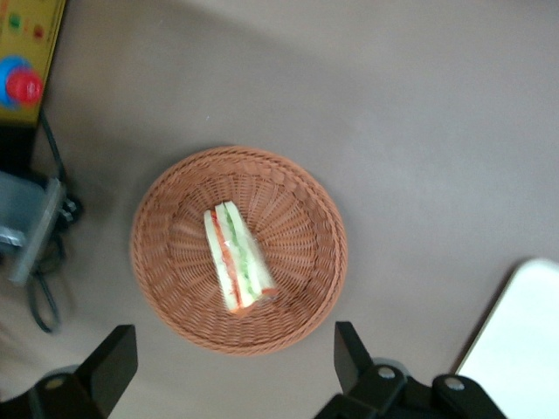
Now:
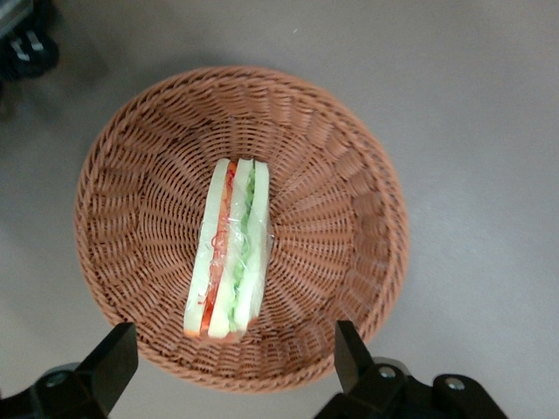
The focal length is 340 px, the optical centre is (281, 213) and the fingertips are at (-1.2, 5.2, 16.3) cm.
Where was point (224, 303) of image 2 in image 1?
[244, 287]
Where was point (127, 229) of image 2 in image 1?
[174, 282]
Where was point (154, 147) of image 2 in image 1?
[164, 225]
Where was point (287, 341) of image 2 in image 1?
[305, 298]
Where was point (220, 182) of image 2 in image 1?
[211, 225]
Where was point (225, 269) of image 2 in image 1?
[236, 269]
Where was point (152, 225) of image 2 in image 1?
[187, 273]
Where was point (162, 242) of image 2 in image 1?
[198, 280]
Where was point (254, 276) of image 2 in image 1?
[253, 265]
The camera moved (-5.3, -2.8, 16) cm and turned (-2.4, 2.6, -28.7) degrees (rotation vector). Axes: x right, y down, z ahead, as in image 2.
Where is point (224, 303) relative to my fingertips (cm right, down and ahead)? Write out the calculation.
Match in image 1: (244, 287)
Lens distortion: small
Without the rotation = (244, 287) rotated by (2.4, -2.6, 28.7) degrees = (202, 243)
Shift in y = 243 - 303 = -60 px
Pixels from centre = 243 - 213 = 30 px
Depth = (focal length · move down - pixels from centre · move ahead) / shift = (340 · (-2.8) - 30 · 16) / (-60) = (-952 - 480) / (-60) = -1432 / (-60) = 23.9 cm
Right of the camera = (x - centre x) · depth / focal length = (224 - 281) · 23.9 / 340 = -4.0 cm
Down from the camera = (y - centre y) · depth / focal length = (303 - 213) · 23.9 / 340 = 6.3 cm
Offset = (right, down, depth) - fingertips = (-4.0, 6.3, 23.9) - (-1.2, 5.2, 16.3) = (-2.8, 1.1, 7.6) cm
If I closed now, would that point be between the fingertips? no
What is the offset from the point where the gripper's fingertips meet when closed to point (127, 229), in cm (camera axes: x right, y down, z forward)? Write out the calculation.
Match in image 1: (174, 282)
Lens distortion: small
Without the rotation = (174, 282) rotated by (2.4, -2.6, 28.7) degrees = (141, 205)
Shift in y = 205 - 229 = -24 px
Pixels from centre = 205 - 213 = -8 px
Depth = (focal length · move down - pixels from centre · move ahead) / shift = (340 · (-2.8) - (-8) · 16) / (-24) = (-952 - (-128)) / (-24) = -824 / (-24) = 34.3 cm
Right of the camera = (x - centre x) · depth / focal length = (127 - 281) · 34.3 / 340 = -15.5 cm
Down from the camera = (y - centre y) · depth / focal length = (229 - 213) · 34.3 / 340 = 1.6 cm
Offset = (right, down, depth) - fingertips = (-15.5, 1.6, 34.3) - (-1.2, 5.2, 16.3) = (-14.3, -3.6, 18.0) cm
If I closed now, would that point be between the fingertips? no
